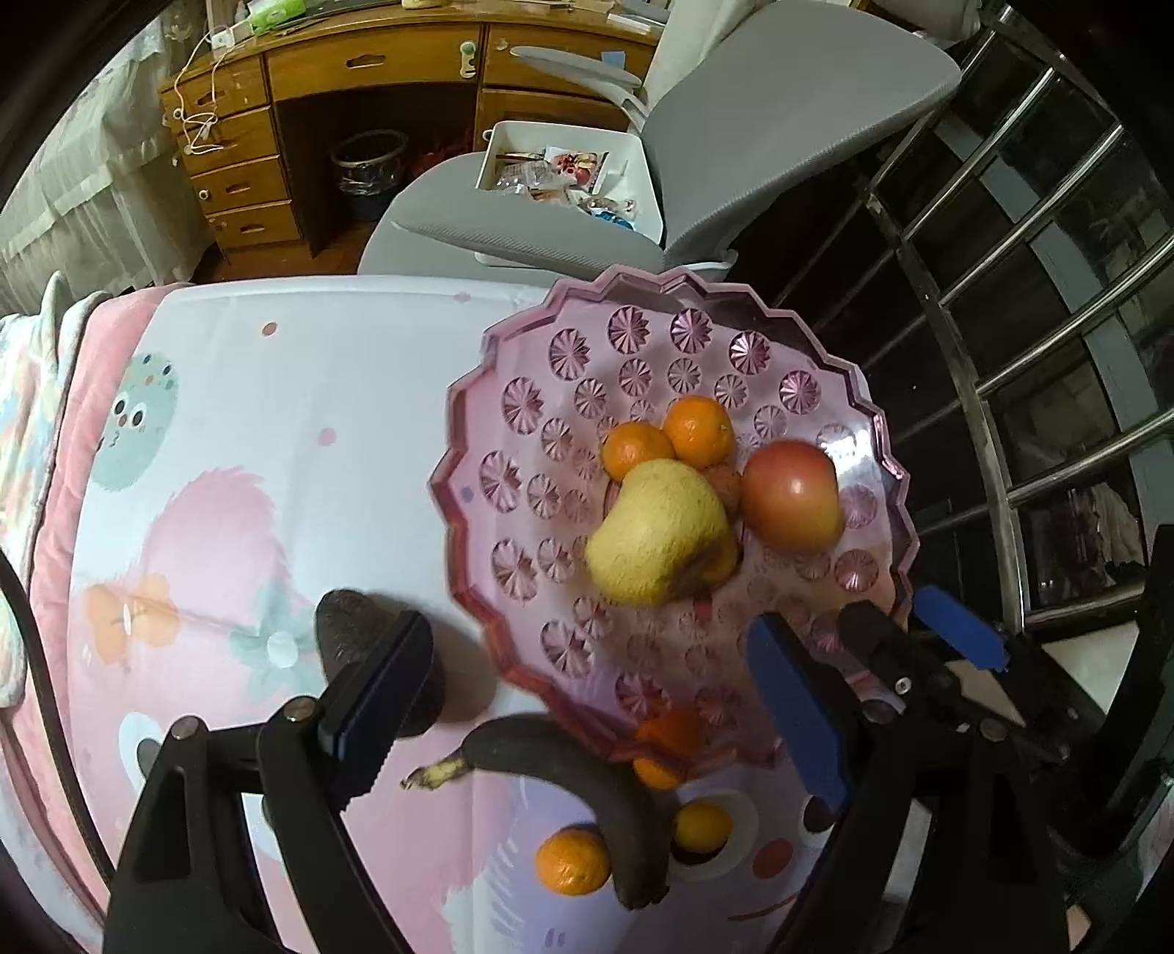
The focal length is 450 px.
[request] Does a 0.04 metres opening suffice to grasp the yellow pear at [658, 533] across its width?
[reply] No.
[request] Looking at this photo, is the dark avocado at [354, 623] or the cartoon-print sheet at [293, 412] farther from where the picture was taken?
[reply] The cartoon-print sheet.
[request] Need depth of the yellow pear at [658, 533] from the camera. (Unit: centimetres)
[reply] 19.0 centimetres.
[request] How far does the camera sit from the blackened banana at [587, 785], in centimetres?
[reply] 19.1 centimetres.
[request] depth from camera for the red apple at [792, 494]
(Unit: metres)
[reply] 0.221 metres.
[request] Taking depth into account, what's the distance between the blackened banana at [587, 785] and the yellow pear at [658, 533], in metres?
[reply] 0.130 metres.
